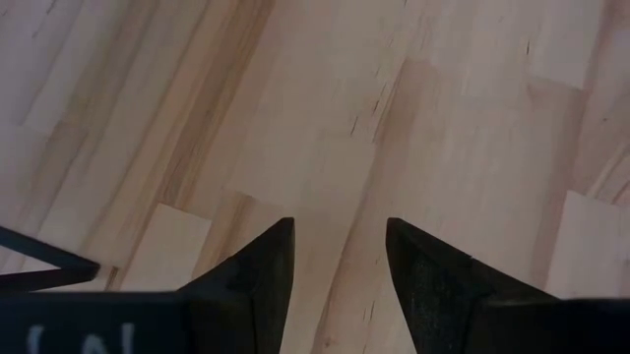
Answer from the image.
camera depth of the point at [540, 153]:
23.3cm
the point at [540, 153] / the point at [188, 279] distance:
26.9cm
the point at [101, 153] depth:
23.3cm
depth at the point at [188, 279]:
21.9cm
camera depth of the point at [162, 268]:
22.0cm
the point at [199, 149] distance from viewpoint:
23.3cm
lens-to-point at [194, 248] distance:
22.2cm
